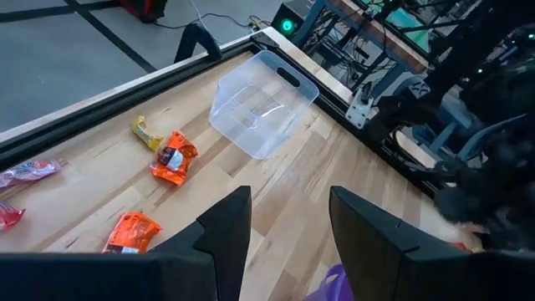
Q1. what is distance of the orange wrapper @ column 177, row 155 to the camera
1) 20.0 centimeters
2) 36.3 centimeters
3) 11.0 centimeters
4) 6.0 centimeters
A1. 2

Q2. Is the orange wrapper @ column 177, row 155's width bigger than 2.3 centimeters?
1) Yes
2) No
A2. 1

